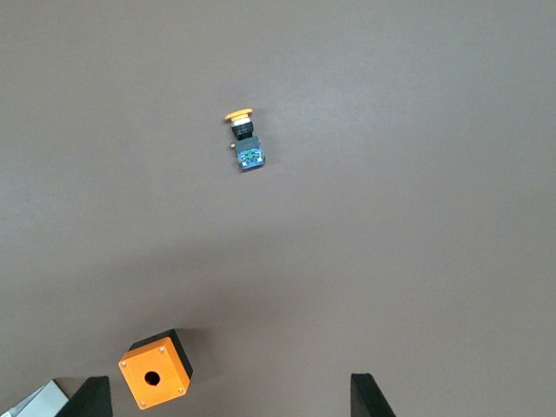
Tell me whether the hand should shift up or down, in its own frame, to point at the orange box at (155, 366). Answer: down
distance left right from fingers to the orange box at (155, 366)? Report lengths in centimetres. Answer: left by 12.6 centimetres
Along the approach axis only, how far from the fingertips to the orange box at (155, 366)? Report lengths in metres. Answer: 0.378 metres
